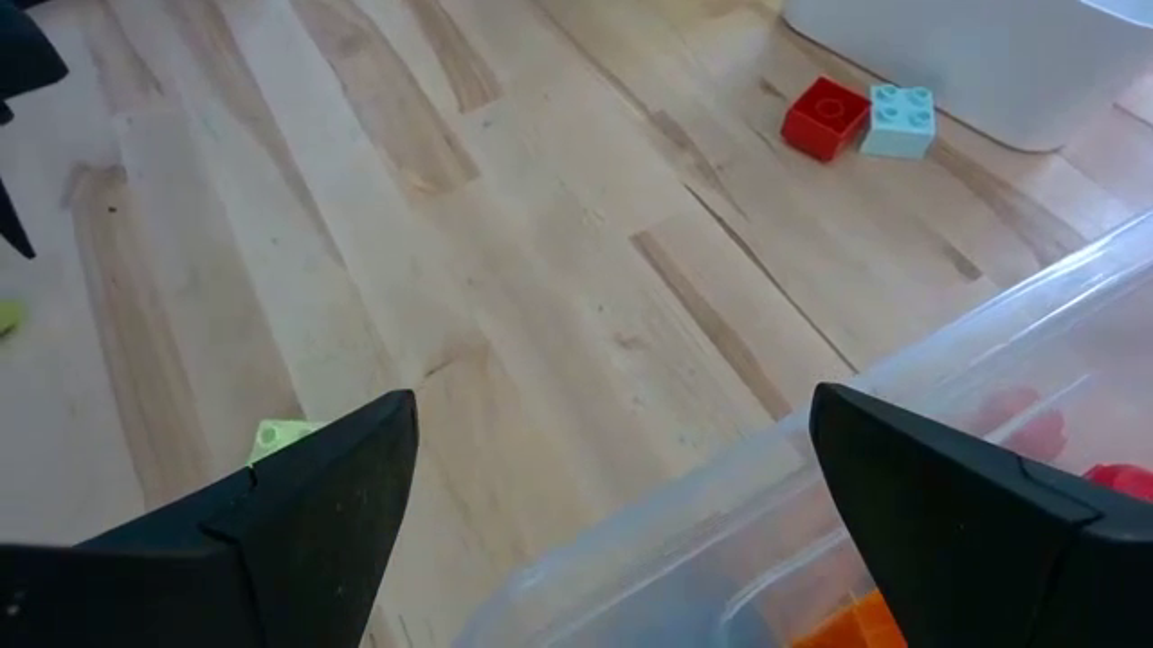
What sign is the red brick @ 827,117's horizontal offset from centre if leftward counts as positive, negative or positive? Answer in JSON.

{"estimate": "negative"}

If a spotlight crossed the photo starting at the right edge, would it light the light-blue brick @ 899,119 before or after lighting the centre? Answer in JSON.

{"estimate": "before"}

Turn this picture through a half turn: is the red brick @ 827,117 then on the left or right of it? Answer in JSON.

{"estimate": "left"}

If a printed copy of the photo were rotated by 180 degrees once, where would the light-blue brick @ 899,119 be, right or left? Answer in JSON.

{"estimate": "left"}

